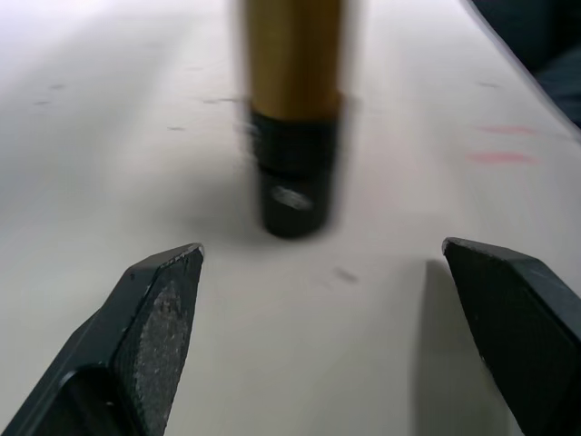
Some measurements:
> From the camera, how far is the spot at pixel [349, 276], in inches?
4.1
> From the camera, how far is the spot at pixel [546, 296], in inches?
2.5
> From the camera, how far is the spot at pixel [372, 274], in inches?
4.1
> From the camera, how far is the spot at pixel [422, 391], in inches?
3.2
